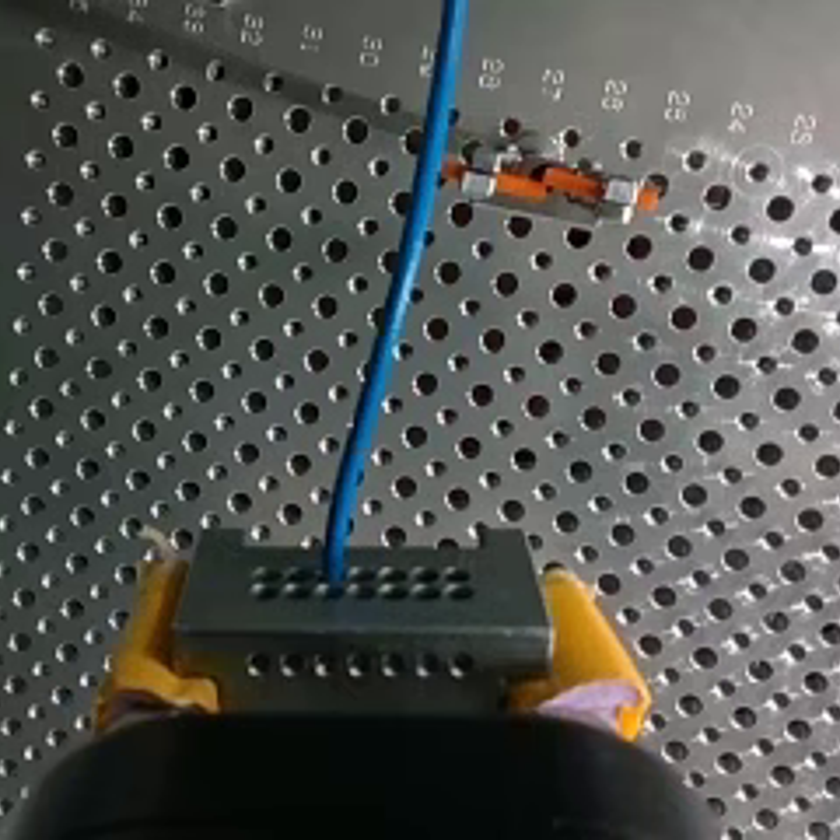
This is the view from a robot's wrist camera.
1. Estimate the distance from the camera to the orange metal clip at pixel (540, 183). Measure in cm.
19.8
